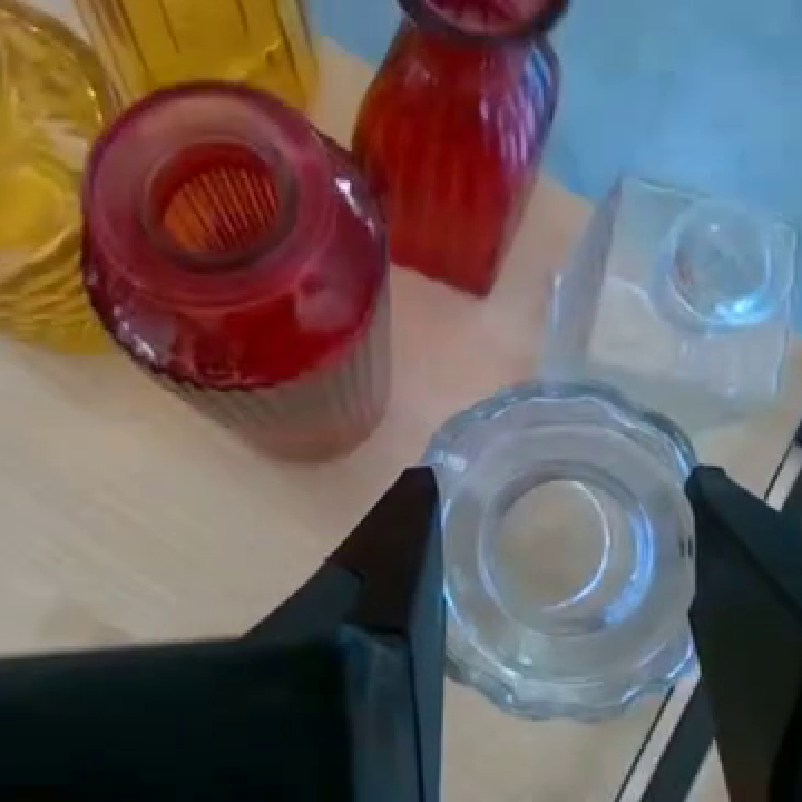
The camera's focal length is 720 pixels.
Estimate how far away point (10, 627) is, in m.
0.199
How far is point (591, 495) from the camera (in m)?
0.101
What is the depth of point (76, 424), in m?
0.210
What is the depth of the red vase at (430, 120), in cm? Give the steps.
True size: about 4.6 cm
Endpoints: (363, 100), (540, 153)
Apparent size = sqrt((540 - 363)^2 + (153 - 100)^2) = 185 px
Depth = focal length * true size / apparent size = 720 * 4.6 / 185 = 17.9 cm
